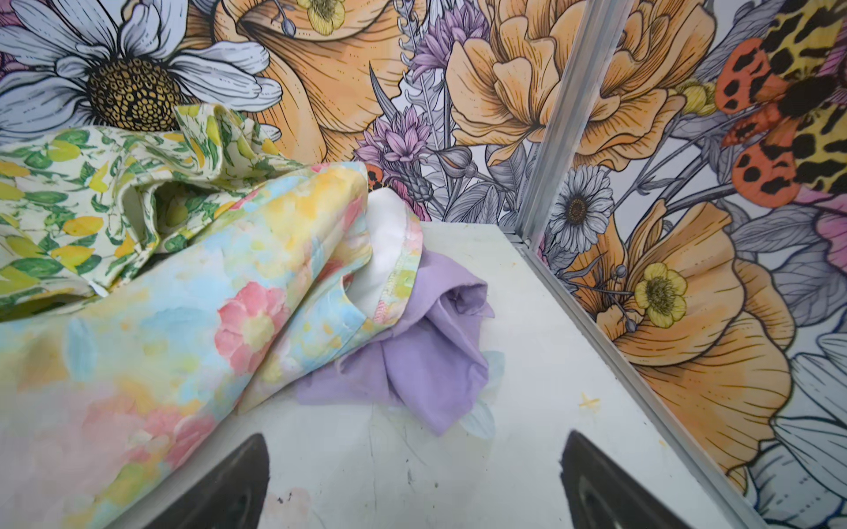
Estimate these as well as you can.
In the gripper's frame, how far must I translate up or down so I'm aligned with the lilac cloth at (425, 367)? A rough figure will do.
It's 0.05 m down in the gripper's frame.
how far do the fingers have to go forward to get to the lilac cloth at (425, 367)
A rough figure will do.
About 0.09 m, forward only.
